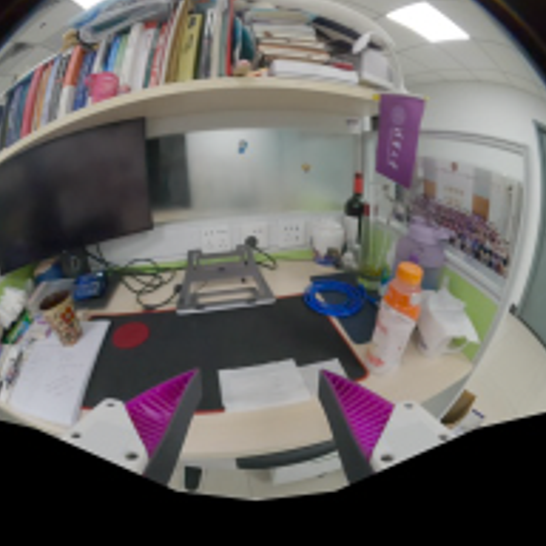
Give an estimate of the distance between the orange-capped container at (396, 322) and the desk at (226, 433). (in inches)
approx. 11.4 inches
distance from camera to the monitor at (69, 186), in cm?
approx. 44.5 centimetres
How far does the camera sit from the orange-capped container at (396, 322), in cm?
approx. 32.6 centimetres
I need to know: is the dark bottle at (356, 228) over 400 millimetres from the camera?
yes
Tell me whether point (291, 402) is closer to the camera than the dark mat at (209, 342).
yes
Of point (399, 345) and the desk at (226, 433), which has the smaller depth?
the desk at (226, 433)
